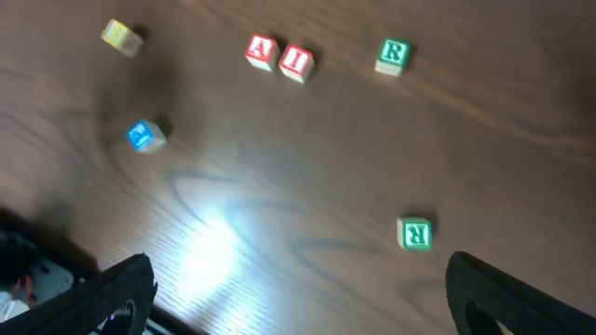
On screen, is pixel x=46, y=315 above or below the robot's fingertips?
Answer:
Below
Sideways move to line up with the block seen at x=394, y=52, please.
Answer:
0.109 m right
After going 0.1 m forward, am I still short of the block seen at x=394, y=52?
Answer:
Yes
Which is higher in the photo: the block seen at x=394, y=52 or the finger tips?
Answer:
The block seen at x=394, y=52
